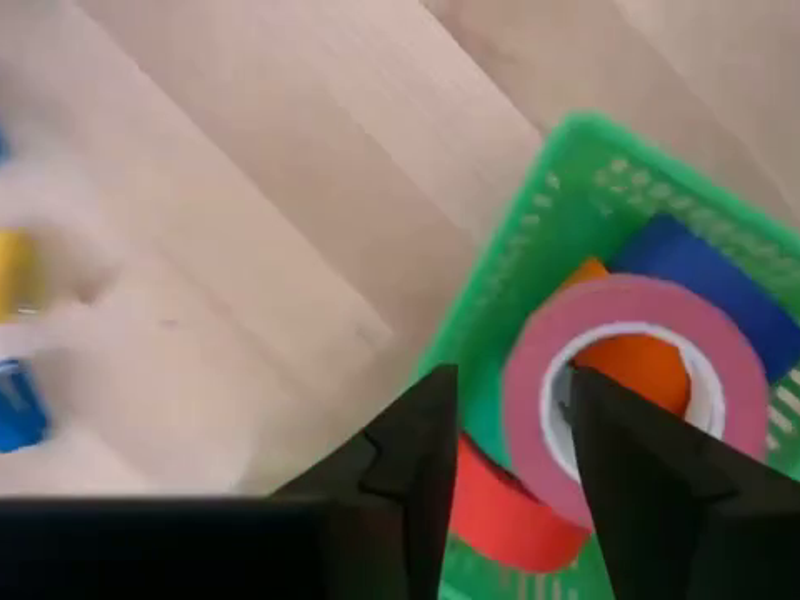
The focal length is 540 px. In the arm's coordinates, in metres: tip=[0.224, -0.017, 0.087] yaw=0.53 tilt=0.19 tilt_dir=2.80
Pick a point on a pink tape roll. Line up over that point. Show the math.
Pink tape roll: at (639, 309)
Where the gripper would land: (529, 310)
Offset right in the image: about 0.026 m
Offset up in the image: about 0.013 m
Image right, in the arm's axes = (cos(yaw), sin(yaw)) = (cos(0.53), sin(0.53)) = (0.863, 0.506)
Image up, in the arm's axes = (-sin(yaw), cos(yaw)) = (-0.506, 0.863)
Move = offset right * image right + offset up * image up = 0.026 * (0.863, 0.506) + 0.013 * (-0.506, 0.863) = (0.016, 0.024) m
New position = tip + move = (0.224, -0.017) + (0.016, 0.024) = (0.240, 0.007) m
Distance to move = sqrt(0.016^2 + 0.024^2) = 0.029 m
Lined up before the move (within 0.02 m)? 0.029 >= 0.02, so no
